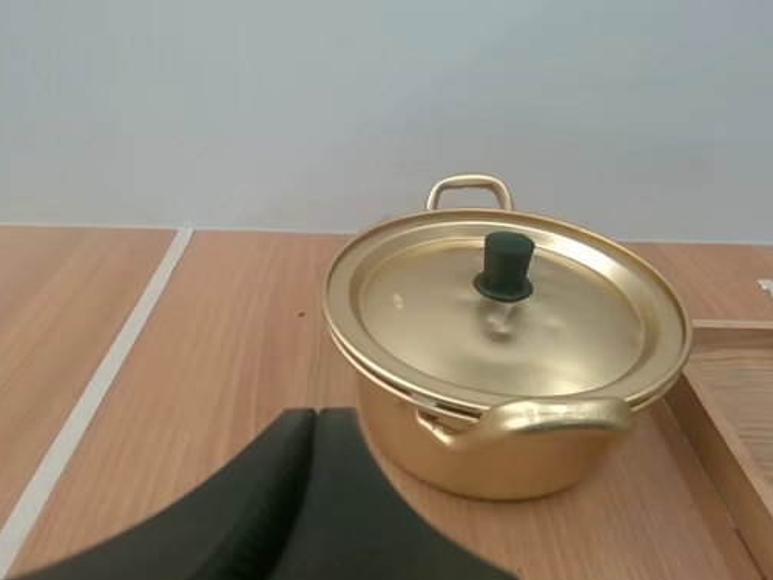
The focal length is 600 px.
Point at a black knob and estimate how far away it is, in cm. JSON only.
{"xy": [502, 283], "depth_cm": 27.6}
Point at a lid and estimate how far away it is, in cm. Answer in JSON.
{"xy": [479, 310], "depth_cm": 27.1}
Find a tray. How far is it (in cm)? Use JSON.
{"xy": [770, 403], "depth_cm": 32.5}
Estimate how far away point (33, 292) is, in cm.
41.1
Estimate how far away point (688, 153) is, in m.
0.459
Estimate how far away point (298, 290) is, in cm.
42.4
